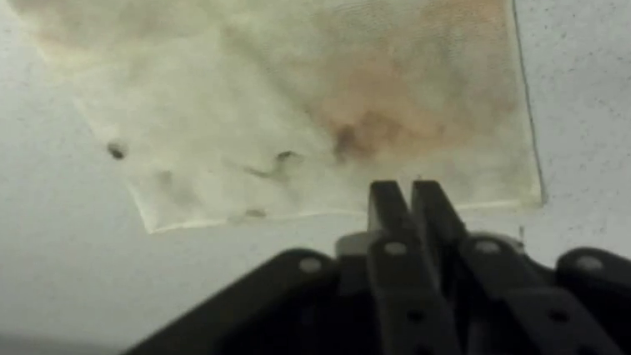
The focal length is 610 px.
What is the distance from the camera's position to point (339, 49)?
347 millimetres

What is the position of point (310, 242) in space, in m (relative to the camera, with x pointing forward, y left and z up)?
(0.454, 0.004, -0.048)

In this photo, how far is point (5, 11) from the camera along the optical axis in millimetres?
368

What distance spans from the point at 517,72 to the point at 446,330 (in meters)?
0.27

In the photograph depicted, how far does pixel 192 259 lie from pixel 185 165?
10.1cm

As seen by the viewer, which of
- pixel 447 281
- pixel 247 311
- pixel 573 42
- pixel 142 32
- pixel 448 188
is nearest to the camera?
pixel 247 311

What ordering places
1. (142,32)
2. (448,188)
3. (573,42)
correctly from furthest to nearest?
(448,188), (142,32), (573,42)

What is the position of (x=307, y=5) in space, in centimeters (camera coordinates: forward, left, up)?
(32.4, 0.4, 9.3)

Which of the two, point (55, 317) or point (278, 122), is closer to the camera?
point (278, 122)

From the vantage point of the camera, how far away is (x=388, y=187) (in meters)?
0.17

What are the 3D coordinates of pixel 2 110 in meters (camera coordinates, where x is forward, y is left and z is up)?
(0.429, 0.226, 0.048)

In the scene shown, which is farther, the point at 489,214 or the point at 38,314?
the point at 38,314

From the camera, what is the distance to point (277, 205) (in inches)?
17.20

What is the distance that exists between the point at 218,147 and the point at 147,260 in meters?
0.15

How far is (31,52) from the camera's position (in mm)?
388

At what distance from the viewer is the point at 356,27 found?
0.34 m

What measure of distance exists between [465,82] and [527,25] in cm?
4.6

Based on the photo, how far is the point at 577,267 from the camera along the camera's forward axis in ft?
0.41

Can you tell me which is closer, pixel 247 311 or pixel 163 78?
pixel 247 311

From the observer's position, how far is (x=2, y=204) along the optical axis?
505 mm

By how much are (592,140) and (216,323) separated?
12.50 inches

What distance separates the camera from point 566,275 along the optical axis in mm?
124

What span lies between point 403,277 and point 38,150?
0.40 meters
